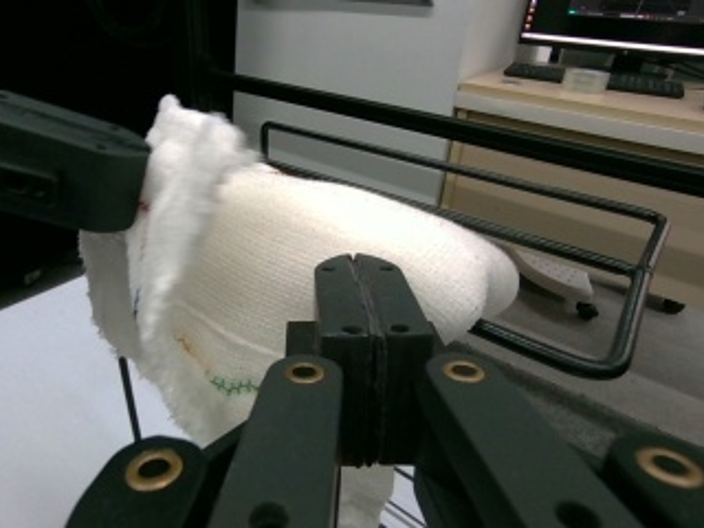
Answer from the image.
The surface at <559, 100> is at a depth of 46.2 inches.
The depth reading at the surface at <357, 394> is 3.1 inches.
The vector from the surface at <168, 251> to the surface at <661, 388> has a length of 64.0 inches.
